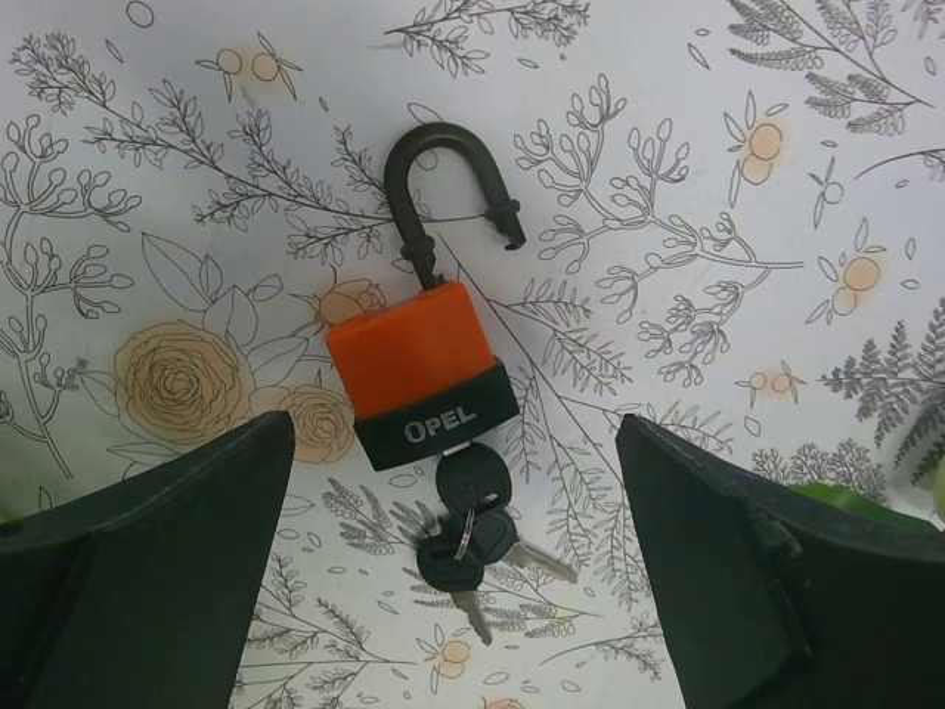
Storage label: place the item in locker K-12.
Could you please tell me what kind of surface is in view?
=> A white surface with a botanical print
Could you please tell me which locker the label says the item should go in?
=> The label says the item should go in locker K-12.
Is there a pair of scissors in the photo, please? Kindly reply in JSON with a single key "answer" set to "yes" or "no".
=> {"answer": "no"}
Sideways distance, fingertips to the orange-and-black padlock near (423,378)?
=> Left 0.009 m.
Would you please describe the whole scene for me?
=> An open orange and black padlock lies on a white surface printed with flowers and leafy branches. A key is in the bottom of the lock, with more keys hanging from it on a ring. Two dark gripper fingers reach in from the lower left and lower right.
If the hand keeps moving straight where it points, how far until the fingertips are level with the orange-and-black padlock near (423,378)?
=> 0.016 m.
